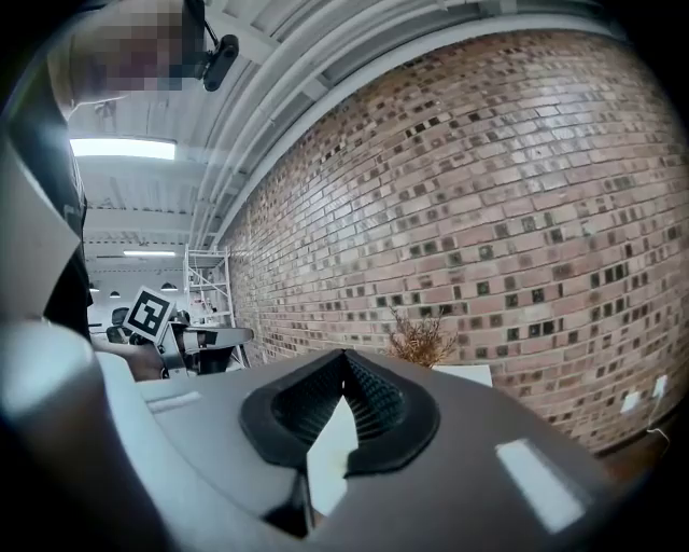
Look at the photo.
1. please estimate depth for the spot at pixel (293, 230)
Around 109.9 centimetres
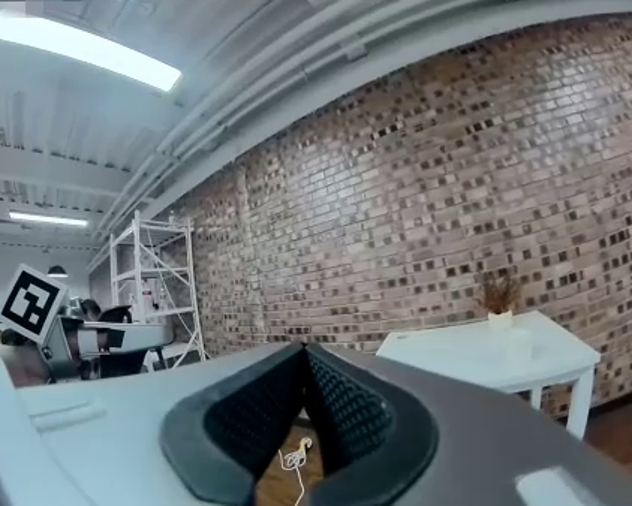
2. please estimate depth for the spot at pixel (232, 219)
Around 192.9 centimetres
